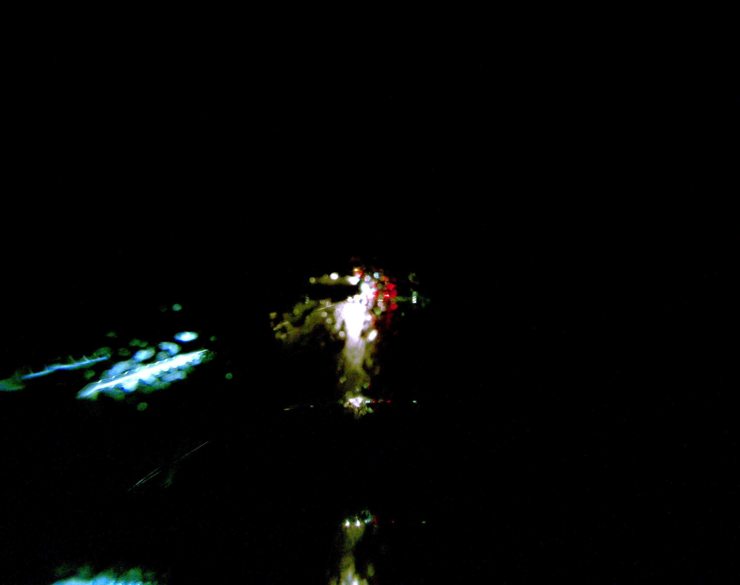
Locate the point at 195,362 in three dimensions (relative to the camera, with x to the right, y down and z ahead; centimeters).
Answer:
(-249, 97, 383)

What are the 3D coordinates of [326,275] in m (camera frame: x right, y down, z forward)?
(-4.35, -1.33, 24.81)

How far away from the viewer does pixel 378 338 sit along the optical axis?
29.3 feet

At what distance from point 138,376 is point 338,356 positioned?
375 cm

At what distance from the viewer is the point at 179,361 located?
13.5 ft

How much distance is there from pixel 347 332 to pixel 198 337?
6.55m

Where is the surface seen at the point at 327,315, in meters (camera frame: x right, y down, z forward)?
(-4.31, 2.17, 24.78)

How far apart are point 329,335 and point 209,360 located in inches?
210

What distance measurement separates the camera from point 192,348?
422 centimetres

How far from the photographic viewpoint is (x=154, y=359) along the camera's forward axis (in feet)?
13.3

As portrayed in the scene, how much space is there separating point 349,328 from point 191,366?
785 centimetres

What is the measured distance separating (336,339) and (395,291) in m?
16.1

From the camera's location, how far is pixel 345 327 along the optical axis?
11818 millimetres

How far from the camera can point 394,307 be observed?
24827mm

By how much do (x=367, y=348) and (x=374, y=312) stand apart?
57.1 ft

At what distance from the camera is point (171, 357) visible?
163 inches

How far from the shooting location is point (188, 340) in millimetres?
4286

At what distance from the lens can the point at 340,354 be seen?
6.82 m
